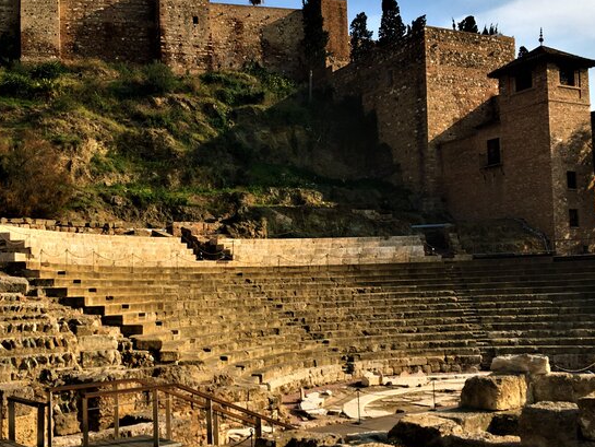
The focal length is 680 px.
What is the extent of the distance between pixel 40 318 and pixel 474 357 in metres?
10.6

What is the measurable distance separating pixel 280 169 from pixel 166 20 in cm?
1260

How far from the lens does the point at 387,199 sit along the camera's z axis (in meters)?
33.2

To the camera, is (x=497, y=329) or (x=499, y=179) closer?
(x=497, y=329)

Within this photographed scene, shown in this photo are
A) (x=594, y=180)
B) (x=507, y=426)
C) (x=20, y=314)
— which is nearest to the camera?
(x=507, y=426)

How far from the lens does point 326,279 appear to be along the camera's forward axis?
20.4m

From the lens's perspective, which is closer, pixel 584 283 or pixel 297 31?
pixel 584 283

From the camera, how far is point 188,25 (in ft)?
129

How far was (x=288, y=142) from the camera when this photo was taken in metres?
35.3

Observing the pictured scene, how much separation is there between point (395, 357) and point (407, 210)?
1686cm

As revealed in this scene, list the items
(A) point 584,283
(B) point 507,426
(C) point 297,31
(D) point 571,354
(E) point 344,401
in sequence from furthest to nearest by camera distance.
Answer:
(C) point 297,31
(A) point 584,283
(D) point 571,354
(E) point 344,401
(B) point 507,426

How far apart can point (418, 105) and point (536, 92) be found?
6.49 m

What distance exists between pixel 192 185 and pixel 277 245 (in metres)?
8.64

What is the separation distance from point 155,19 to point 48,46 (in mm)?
6366

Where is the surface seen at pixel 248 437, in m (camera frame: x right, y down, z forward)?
(-0.63, 2.72, 8.56)

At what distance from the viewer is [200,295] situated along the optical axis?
16.6 metres

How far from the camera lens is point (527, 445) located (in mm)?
6677

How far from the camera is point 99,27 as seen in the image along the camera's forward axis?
3849 cm

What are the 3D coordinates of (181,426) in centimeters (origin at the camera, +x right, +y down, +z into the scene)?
(-140, 245, 805)

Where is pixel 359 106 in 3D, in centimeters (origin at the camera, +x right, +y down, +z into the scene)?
(334, -638, 3799)

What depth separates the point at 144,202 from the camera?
26.8 meters

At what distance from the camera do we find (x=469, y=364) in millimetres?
16759

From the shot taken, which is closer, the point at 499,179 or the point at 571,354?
the point at 571,354
